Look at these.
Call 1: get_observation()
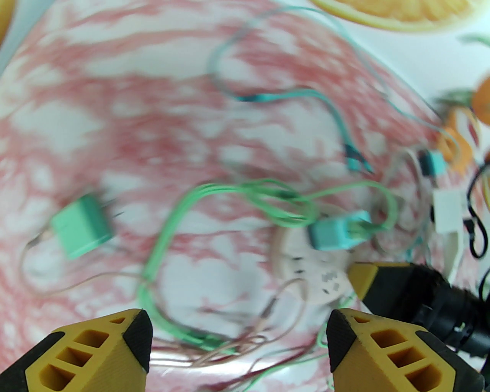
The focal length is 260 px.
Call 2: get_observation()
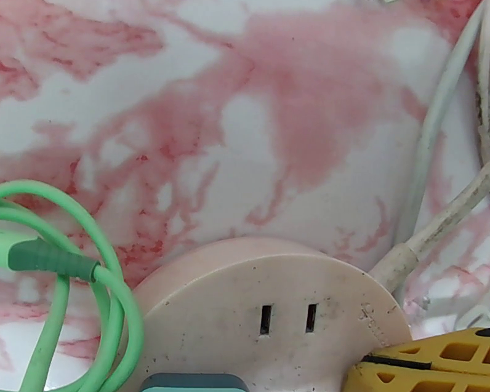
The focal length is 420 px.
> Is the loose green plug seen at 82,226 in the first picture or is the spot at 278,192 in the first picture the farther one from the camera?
the spot at 278,192 in the first picture
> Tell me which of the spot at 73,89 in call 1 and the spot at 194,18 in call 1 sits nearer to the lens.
the spot at 73,89 in call 1
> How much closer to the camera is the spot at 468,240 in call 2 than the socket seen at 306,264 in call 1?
0.079 metres
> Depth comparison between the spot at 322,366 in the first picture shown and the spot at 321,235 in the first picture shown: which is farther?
the spot at 322,366 in the first picture shown
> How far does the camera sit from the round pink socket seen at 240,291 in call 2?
~0.097 metres
